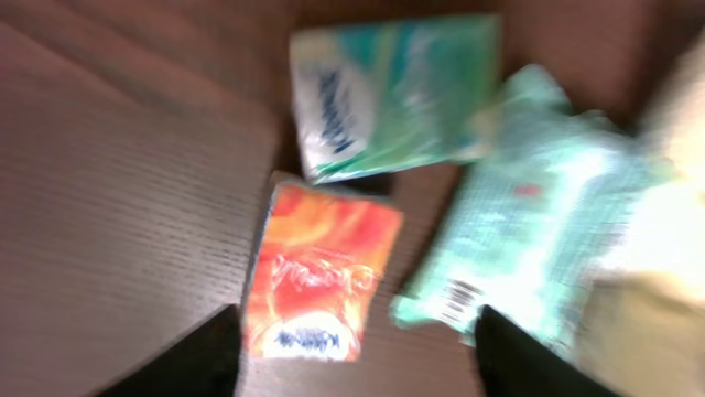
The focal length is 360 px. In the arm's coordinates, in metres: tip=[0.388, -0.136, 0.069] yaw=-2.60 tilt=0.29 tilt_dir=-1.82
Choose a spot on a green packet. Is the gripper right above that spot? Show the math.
Green packet: pixel (546, 196)
Going straight down, the gripper lands at: (328, 257)
Error right in the picture ~ 0.089 m
Error up in the picture ~ 0.021 m
Picture right, in the arm's axes = (cos(yaw), sin(yaw)) = (cos(-2.60), sin(-2.60)) = (-0.857, -0.516)
Picture up, in the arm's axes = (-sin(yaw), cos(yaw)) = (0.516, -0.857)
Move = error right * picture right + error up * picture up = 0.089 * (-0.857, -0.516) + 0.021 * (0.516, -0.857) = (-0.065, -0.064) m
Target = tip + move = (0.388, -0.136) + (-0.065, -0.064) = (0.323, -0.200) m
Distance to move = sqrt((-0.065)**2 + (-0.064)**2) = 0.091 m
Lined up (within 0.02 m)? 0.091 >= 0.02, so no
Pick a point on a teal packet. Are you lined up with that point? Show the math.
Teal packet: pixel (394, 81)
Going straight down, the gripper lands at: (328, 257)
Error right in the picture ~ 0.024 m
Error up in the picture ~ 0.065 m
Picture right, in the arm's axes = (cos(yaw), sin(yaw)) = (cos(-2.60), sin(-2.60)) = (-0.857, -0.516)
Picture up, in the arm's axes = (-sin(yaw), cos(yaw)) = (0.516, -0.857)
Move = error right * picture right + error up * picture up = 0.024 * (-0.857, -0.516) + 0.065 * (0.516, -0.857) = (0.013, -0.068) m
Target = tip + move = (0.388, -0.136) + (0.013, -0.068) = (0.401, -0.204) m
Distance to move = sqrt(0.013**2 + (-0.068)**2) = 0.069 m
Lined up (within 0.02 m)? 0.069 >= 0.02, so no
